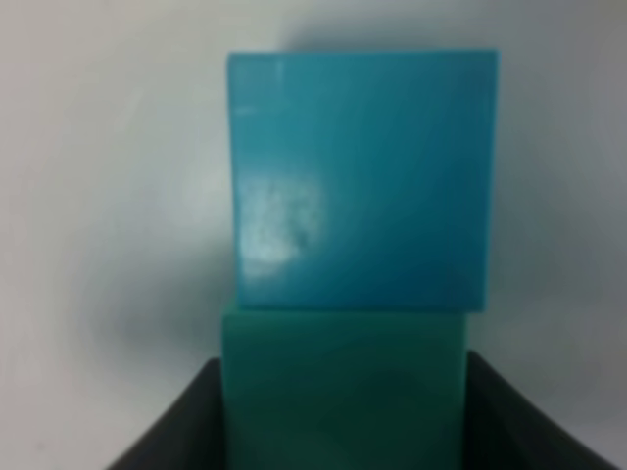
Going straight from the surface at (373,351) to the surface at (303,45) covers 0.067 m.
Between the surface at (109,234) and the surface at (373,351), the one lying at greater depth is the surface at (109,234).
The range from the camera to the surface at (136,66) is 0.132 m.
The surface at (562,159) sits 0.128 m from the camera.
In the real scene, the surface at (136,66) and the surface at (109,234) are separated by 0.039 m, point to point.
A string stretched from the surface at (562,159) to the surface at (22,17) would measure 0.119 m.
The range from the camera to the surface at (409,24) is 0.126 m.
